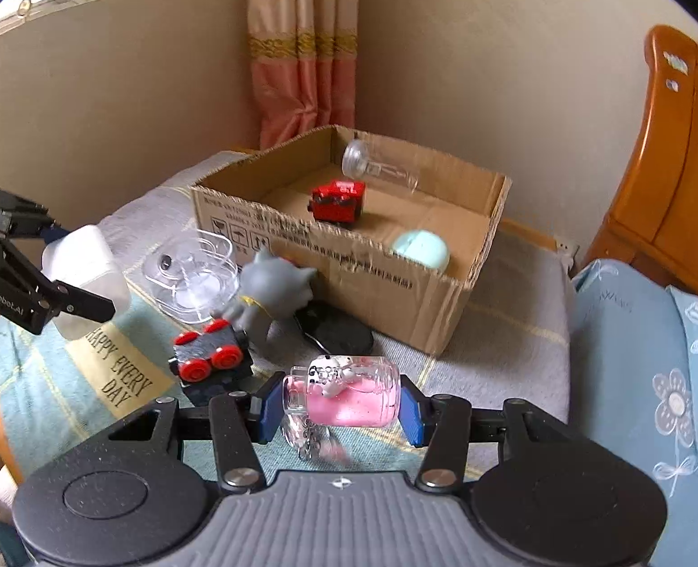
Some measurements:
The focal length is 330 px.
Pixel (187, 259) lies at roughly 0.313 meters from the camera.
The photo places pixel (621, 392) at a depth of 0.340 meters.
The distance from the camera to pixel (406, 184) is 0.424 meters.
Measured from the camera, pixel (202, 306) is 0.269 meters away.
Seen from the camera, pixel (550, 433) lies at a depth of 0.070 meters.
